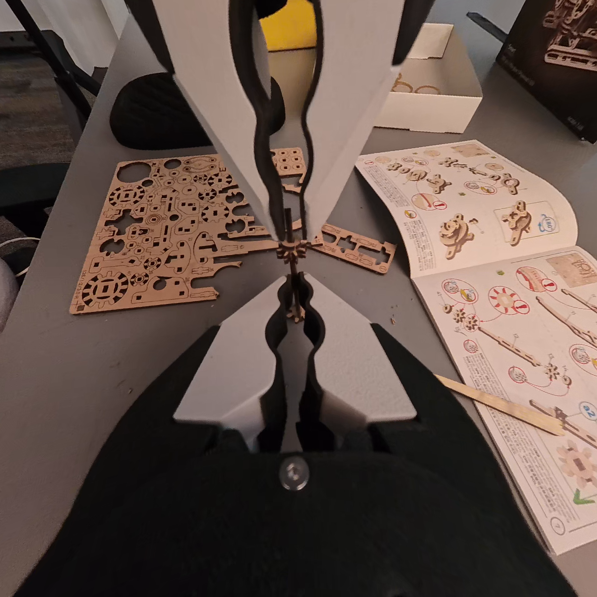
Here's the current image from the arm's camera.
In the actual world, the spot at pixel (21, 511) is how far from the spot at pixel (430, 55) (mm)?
594mm.

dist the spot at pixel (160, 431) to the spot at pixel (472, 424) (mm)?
77mm.

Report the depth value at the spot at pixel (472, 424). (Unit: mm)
63mm.

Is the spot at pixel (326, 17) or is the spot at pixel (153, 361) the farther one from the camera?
The spot at pixel (153, 361).

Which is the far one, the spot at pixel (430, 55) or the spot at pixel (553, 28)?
The spot at pixel (430, 55).

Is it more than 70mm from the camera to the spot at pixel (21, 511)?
Yes.

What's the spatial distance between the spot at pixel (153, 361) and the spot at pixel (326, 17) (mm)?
176mm.

